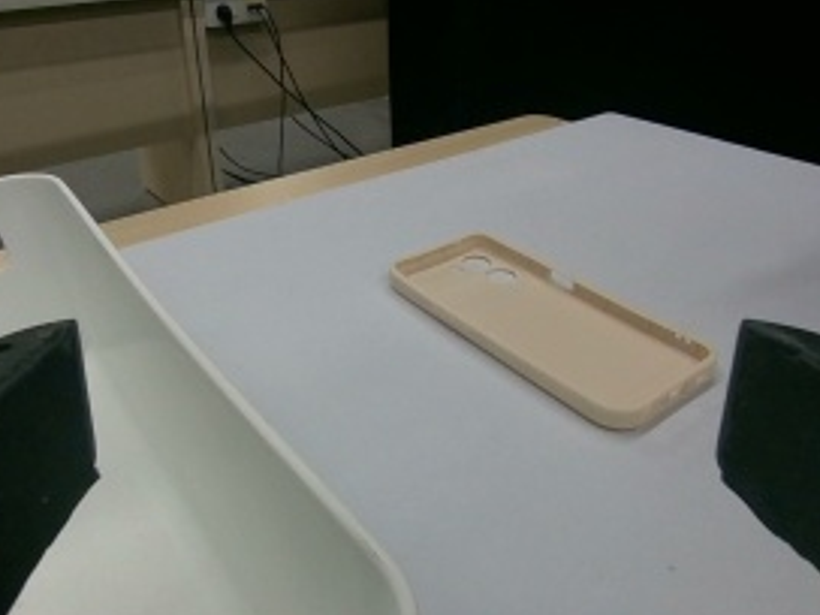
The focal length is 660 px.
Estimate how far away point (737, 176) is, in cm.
52.8
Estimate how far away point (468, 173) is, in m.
0.54
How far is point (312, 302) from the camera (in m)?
0.37
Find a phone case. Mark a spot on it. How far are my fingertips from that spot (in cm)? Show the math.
Where the fingertips would meet: pixel (407, 338), depth ≈ 11.4 cm
Phone case: pixel (595, 351), depth ≈ 32.9 cm
Forward = object depth - fingertip depth = 32.9 - 11.4 = 21.5 cm
Right of the fingertips ≈ 11.3 cm
Down from the fingertips ≈ 2.1 cm
Distance = √(forward² + right² + down²) = √(21.5² + 11.3² + 2.1²) = 24.4 cm
